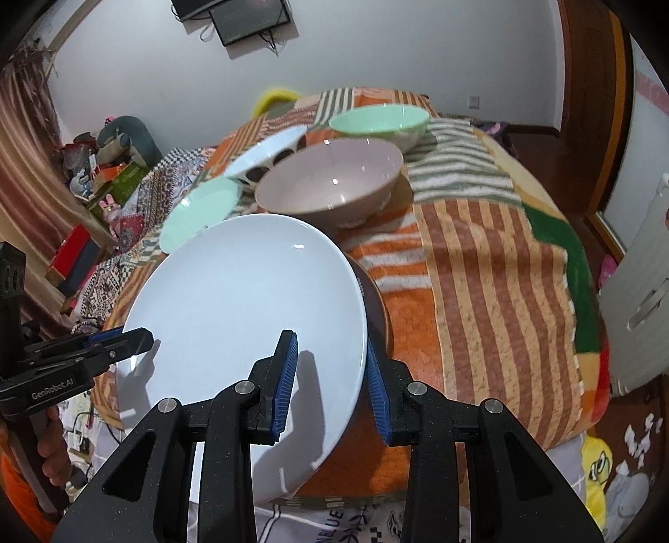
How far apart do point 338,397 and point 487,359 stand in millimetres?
122

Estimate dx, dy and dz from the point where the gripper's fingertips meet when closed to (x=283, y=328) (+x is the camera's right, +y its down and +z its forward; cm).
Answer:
(-2.6, -0.8, 1.5)

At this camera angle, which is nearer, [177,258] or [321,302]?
[321,302]

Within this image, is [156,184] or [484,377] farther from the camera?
[156,184]

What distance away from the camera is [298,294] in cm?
15.0

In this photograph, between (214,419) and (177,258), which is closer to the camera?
(214,419)

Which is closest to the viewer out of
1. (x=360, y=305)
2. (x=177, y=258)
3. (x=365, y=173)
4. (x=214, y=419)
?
(x=214, y=419)

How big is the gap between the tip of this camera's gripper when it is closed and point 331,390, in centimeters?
2.5

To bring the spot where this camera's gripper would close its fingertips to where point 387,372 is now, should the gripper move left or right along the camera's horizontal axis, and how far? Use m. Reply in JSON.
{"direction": "right", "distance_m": 0.021}

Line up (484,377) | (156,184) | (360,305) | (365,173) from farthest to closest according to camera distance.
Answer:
(156,184) > (365,173) > (484,377) > (360,305)

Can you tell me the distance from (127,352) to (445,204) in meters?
0.292

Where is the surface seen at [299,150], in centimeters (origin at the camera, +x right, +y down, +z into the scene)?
(-3.8, -17.3, 31.9)

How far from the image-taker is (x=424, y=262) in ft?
0.681

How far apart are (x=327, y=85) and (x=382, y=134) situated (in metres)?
1.346

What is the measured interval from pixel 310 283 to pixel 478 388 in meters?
0.136

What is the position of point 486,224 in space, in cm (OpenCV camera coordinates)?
(14.7, -5.0, 20.4)

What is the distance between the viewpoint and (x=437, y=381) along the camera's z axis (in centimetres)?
15.9

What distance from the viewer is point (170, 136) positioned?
52.81 inches

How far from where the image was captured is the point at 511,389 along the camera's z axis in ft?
0.436

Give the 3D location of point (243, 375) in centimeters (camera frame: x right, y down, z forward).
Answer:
(-4.9, 5.6, 13.6)

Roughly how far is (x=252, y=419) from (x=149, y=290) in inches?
6.74

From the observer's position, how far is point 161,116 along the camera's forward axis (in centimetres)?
121.0

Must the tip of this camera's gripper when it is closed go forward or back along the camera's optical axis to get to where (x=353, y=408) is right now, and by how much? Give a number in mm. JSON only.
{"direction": "back", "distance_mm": 30}

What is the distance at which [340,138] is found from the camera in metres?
0.301

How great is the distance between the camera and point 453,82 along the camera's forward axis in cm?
113.4

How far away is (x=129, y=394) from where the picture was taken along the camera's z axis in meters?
0.132

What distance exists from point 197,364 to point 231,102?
1.654m
